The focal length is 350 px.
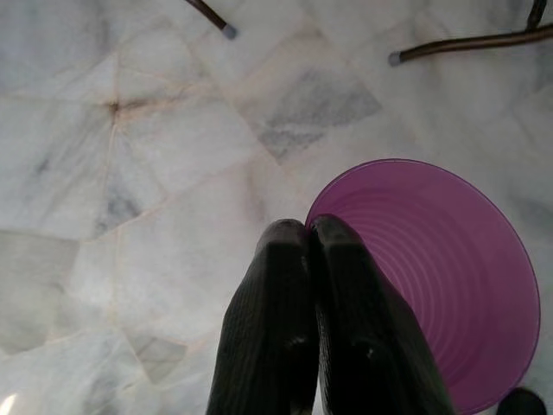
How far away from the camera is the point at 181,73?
843 mm

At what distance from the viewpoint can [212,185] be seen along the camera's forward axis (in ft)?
2.55

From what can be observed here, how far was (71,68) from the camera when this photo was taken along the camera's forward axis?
87.9 cm

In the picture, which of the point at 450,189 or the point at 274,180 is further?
the point at 274,180

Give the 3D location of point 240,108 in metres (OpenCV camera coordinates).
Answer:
(-0.088, -0.226, 0.805)

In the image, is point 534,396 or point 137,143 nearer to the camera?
point 534,396

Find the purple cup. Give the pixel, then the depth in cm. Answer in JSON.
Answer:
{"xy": [448, 284], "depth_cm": 12.8}

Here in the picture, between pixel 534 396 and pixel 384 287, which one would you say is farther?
pixel 534 396

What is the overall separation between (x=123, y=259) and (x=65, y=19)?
0.65 metres

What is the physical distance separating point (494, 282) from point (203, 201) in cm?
70.0

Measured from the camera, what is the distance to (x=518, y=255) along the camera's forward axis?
0.354 ft

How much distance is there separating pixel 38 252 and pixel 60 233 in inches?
2.74

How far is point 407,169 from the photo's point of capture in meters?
0.13

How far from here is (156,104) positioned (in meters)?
0.84

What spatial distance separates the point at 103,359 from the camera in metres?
0.74

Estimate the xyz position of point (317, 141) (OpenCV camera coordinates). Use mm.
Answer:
(82, -143, 760)

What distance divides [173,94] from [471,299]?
2.752 ft

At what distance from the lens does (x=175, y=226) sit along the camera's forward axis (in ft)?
2.53
